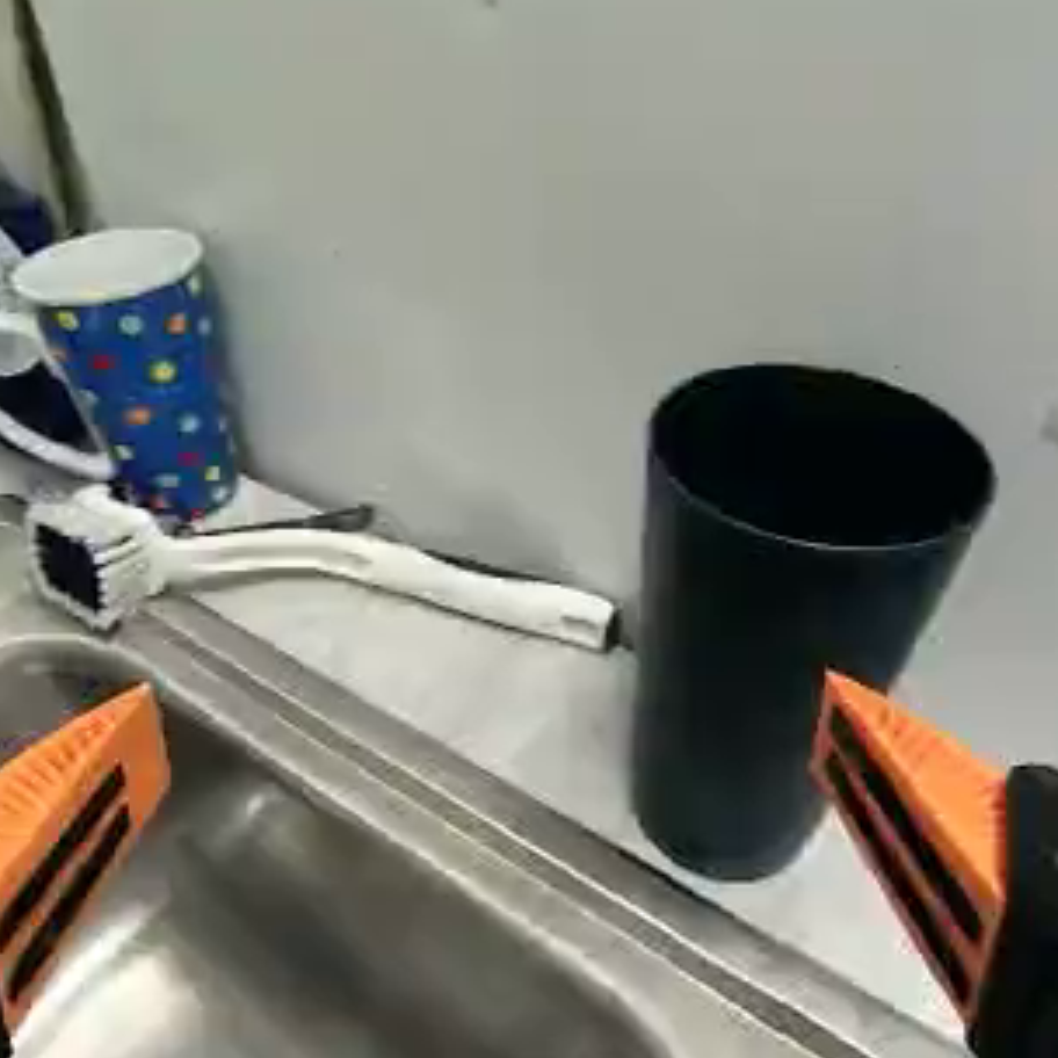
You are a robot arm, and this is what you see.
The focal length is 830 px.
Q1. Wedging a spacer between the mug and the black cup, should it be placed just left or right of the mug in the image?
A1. right

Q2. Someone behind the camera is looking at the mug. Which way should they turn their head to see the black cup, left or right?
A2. right

